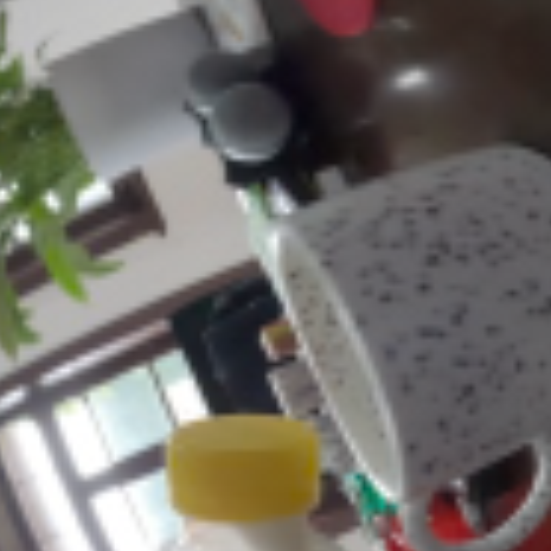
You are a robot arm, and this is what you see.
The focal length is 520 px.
Which is closer to where the photo was taken from, the point at (263, 548) or the point at (494, 471)? -> the point at (263, 548)
Can you tell me whether the point at (180, 328) or the point at (127, 62) is closer to the camera? -> the point at (127, 62)
Pick the nearer of the point at (251, 50) and the point at (518, 465). -> the point at (518, 465)
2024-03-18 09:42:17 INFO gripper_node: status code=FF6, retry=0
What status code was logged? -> The logged status code was FF6.
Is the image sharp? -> No, it's blurry
depth from camera for the grey speckled cup near (465, 299) -> 115 mm
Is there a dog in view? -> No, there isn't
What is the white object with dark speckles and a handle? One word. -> Mug
